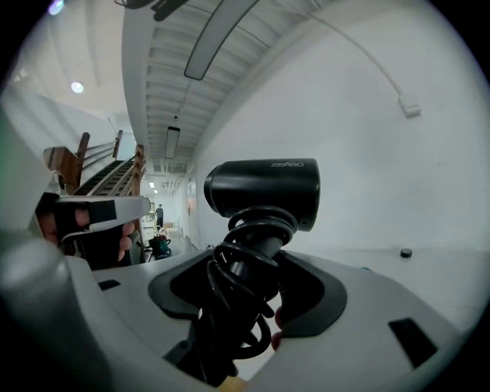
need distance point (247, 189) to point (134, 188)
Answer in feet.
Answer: 9.4 ft
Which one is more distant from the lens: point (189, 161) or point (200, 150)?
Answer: point (189, 161)
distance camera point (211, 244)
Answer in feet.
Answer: 6.3 ft
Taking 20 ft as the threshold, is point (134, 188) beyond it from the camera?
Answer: nope
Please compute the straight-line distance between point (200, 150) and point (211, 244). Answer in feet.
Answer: 6.5 ft
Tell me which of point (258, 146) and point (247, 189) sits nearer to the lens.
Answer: point (247, 189)
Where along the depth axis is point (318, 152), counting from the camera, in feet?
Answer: 1.8 ft
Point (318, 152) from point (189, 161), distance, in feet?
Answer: 11.6 ft
